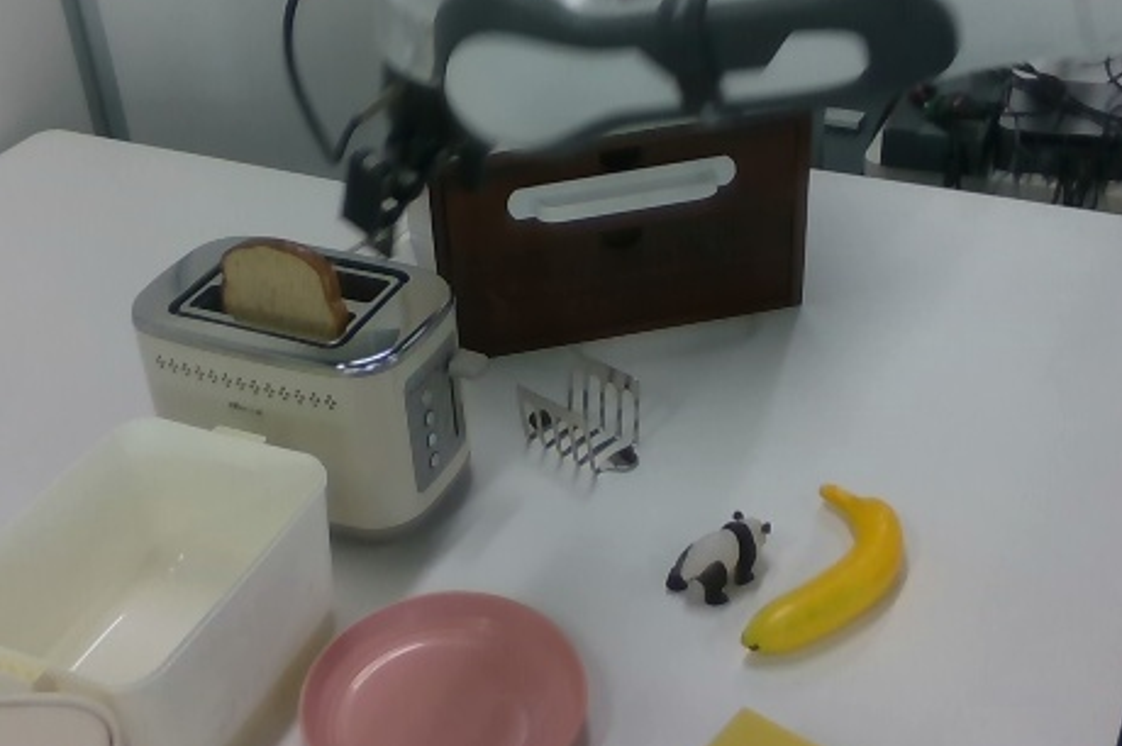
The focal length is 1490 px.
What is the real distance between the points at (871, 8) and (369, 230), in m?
0.407
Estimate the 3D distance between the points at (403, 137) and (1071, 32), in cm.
42.3
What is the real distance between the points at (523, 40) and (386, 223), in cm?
28.5
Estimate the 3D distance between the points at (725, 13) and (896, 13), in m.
0.074
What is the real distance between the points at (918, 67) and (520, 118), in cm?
19.0
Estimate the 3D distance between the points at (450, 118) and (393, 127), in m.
0.043
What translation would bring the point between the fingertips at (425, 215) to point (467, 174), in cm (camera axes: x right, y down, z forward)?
2.9, -3.0, 1.3
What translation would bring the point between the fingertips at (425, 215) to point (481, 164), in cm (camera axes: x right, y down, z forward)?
3.9, -3.5, -0.4
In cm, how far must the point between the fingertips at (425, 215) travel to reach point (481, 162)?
5.4
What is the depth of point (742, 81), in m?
0.681
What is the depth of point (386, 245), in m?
1.004
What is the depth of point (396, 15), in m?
0.857
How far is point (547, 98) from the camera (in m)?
0.721
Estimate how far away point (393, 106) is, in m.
0.925
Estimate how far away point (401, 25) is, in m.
0.858
